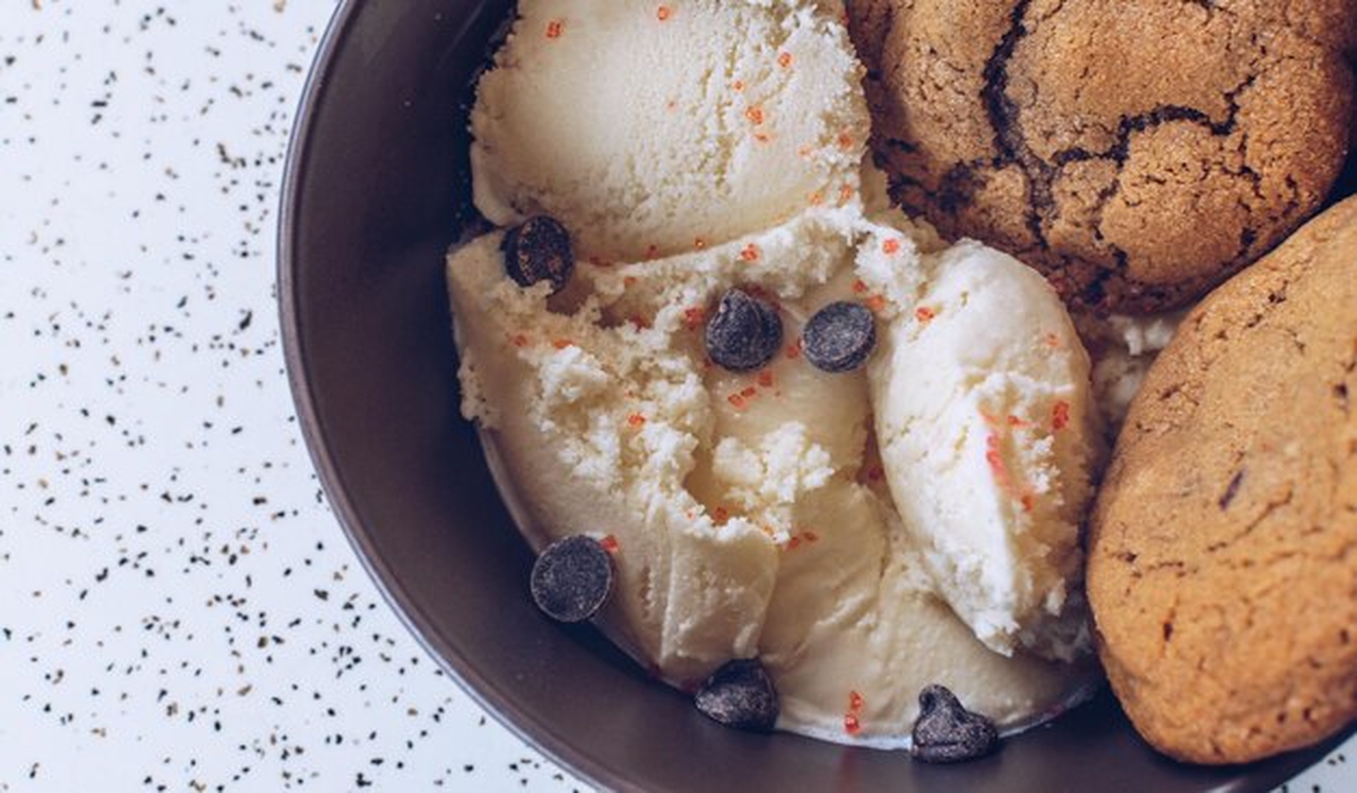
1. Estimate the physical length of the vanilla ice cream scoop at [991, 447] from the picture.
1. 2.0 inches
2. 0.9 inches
1.
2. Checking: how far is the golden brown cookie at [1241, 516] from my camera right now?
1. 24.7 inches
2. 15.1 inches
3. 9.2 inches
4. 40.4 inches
3.
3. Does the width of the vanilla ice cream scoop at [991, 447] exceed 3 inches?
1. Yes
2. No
2.
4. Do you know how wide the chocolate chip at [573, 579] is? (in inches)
0.4 inches
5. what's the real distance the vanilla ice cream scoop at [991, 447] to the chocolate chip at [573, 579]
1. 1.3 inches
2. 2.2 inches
2.
